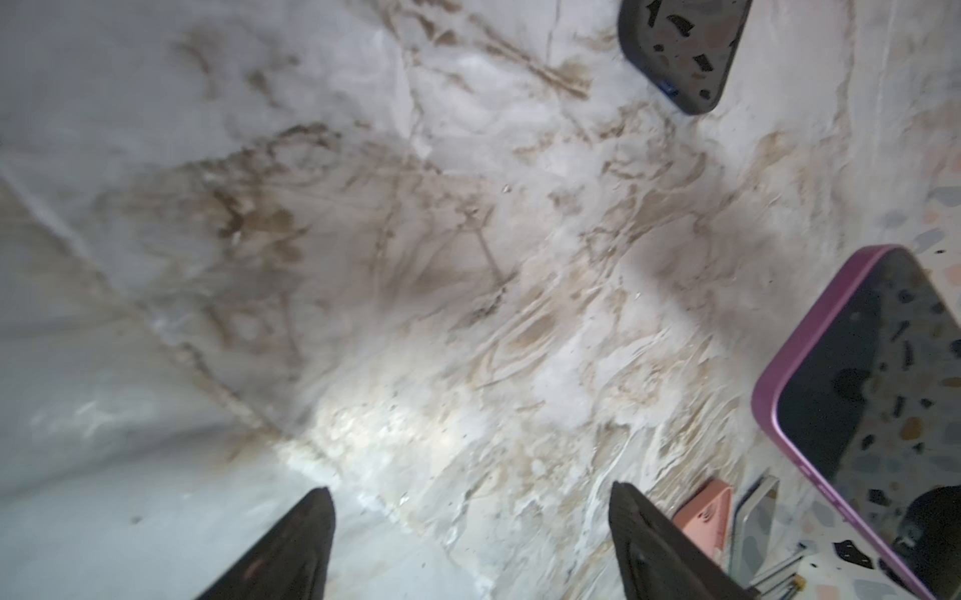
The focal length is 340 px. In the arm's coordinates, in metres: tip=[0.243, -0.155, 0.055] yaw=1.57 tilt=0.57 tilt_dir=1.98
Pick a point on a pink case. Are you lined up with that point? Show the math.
Pink case: pixel (859, 265)
Where the gripper would land: (407, 425)
Offset right in the picture ≈ 0.123 m
Offset up in the picture ≈ 0.060 m
Picture right, in the arm's axes = (cos(yaw), sin(yaw)) = (cos(1.57), sin(1.57)) = (0.001, 1.000)
Picture up, in the arm's axes = (-sin(yaw), cos(yaw)) = (-1.000, 0.001)
Move = offset right * picture right + offset up * picture up = 0.123 * (0.001, 1.000) + 0.060 * (-1.000, 0.001) = (-0.060, 0.123) m
Goal = tip + move = (0.243, -0.155) + (-0.060, 0.123) = (0.183, -0.032) m
Length of the move = sqrt((-0.060)^2 + 0.123^2) = 0.137 m
Lined up (within 0.02 m)? 0.137 >= 0.02, so no
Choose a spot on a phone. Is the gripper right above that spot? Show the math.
Phone: pixel (856, 403)
Where the gripper would land: (407, 425)
Offset right in the picture ≈ 0.115 m
Offset up in the picture ≈ 0.021 m
Picture right, in the arm's axes = (cos(yaw), sin(yaw)) = (cos(1.57), sin(1.57)) = (0.001, 1.000)
Picture up, in the arm's axes = (-sin(yaw), cos(yaw)) = (-1.000, 0.001)
Move = offset right * picture right + offset up * picture up = 0.115 * (0.001, 1.000) + 0.021 * (-1.000, 0.001) = (-0.021, 0.115) m
Goal = tip + move = (0.243, -0.155) + (-0.021, 0.115) = (0.222, -0.040) m
Length of the move = sqrt((-0.021)^2 + 0.115^2) = 0.117 m
Lined up (within 0.02 m)? 0.117 >= 0.02, so no
